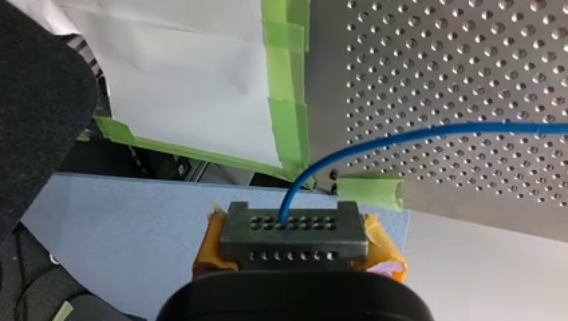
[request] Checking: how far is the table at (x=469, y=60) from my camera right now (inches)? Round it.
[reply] approximately 13 inches
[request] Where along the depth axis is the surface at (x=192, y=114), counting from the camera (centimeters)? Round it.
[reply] approximately 51 centimeters
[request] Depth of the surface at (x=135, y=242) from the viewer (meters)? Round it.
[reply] approximately 0.69 meters
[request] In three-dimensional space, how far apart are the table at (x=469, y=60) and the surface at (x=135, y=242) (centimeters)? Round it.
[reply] approximately 58 centimeters
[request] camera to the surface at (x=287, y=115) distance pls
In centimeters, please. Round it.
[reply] approximately 45 centimeters
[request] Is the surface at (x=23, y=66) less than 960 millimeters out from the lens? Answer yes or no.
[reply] yes
